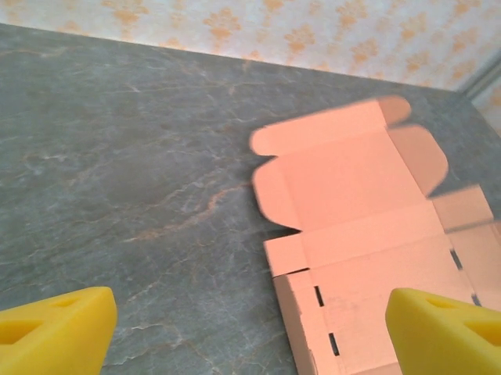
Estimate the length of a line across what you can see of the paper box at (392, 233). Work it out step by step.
True span ≈ 22.6 cm
Opposite edges: (270, 265), (489, 209)
Span in the image = √((489 - 270)² + (265 - 209)²) = 226 px
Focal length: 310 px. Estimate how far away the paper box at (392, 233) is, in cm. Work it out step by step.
Distance from the camera = focal length × true span / span in the image = 310 × 22.6 / 226 = 31.0 cm
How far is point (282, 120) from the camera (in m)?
0.46
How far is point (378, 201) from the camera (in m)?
0.34
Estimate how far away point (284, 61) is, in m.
0.57
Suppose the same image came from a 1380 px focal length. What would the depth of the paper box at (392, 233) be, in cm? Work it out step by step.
Distance from the camera = focal length × true span / span in the image = 1380 × 22.6 / 226 = 138.0 cm
